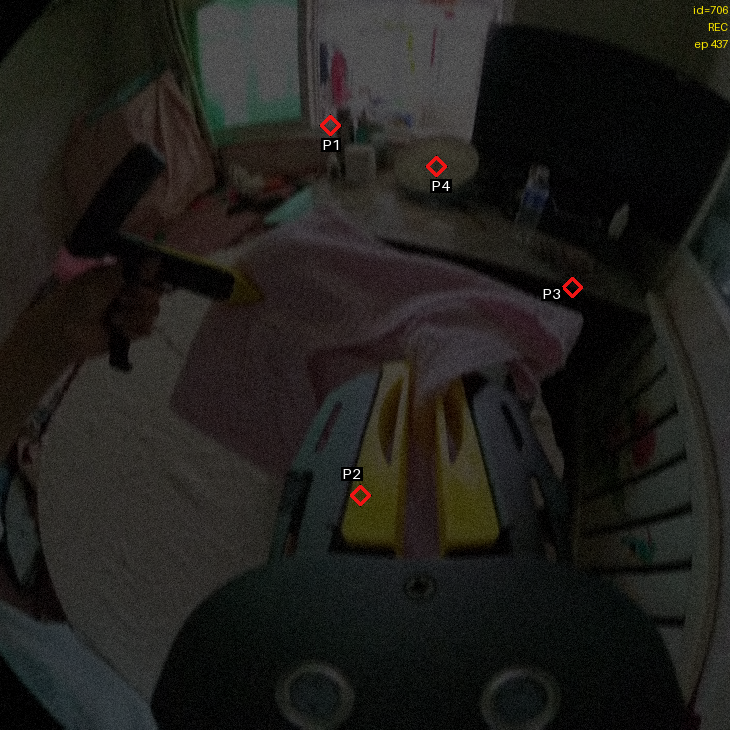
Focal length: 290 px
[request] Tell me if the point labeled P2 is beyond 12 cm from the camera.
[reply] no
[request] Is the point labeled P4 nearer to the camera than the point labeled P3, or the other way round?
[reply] point labeled P3
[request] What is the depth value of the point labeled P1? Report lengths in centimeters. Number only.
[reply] 110.4
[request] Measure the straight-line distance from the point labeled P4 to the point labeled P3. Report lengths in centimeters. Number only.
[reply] 60.4
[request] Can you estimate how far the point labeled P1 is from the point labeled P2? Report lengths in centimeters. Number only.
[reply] 156.2
